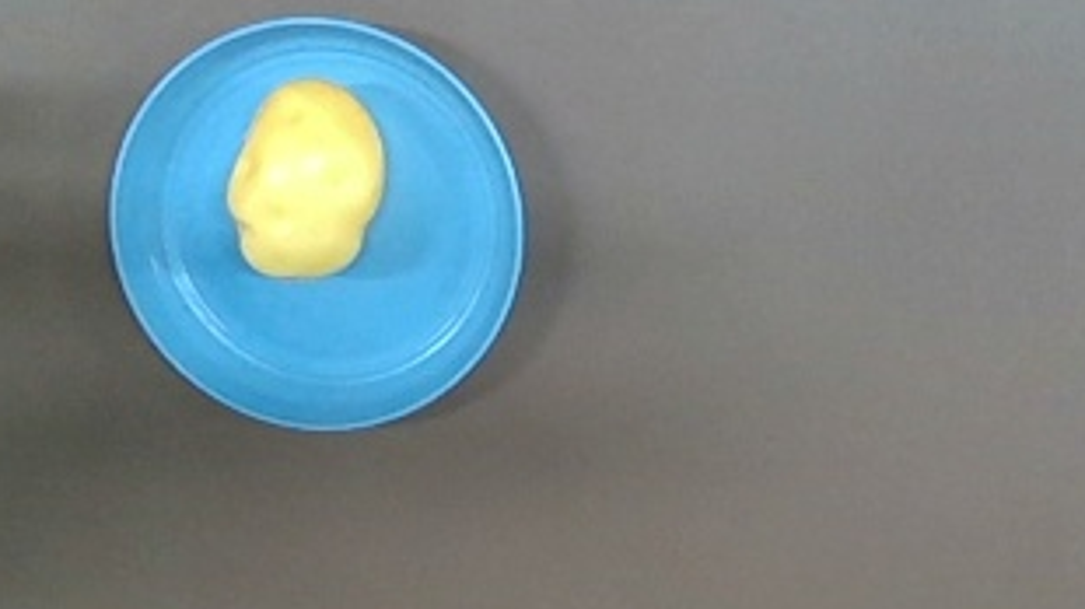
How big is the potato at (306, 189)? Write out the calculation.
Real span ≈ 9.4 cm
Opposite edges: (273, 278), (344, 87)
Apparent span = sqrt((344 - 273)^2 + (278 - 87)^2) = 204 px
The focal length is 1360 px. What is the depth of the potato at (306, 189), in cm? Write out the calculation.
Distance = focal length * real span / apparent span = 1360 * 9.4 / 204 = 62.7 cm
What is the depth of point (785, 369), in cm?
66.8
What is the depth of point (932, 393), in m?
0.67
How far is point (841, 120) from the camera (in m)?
0.65
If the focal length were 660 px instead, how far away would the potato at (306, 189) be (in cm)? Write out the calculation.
Distance = focal length * real span / apparent span = 660 * 9.4 / 204 = 30.4 cm
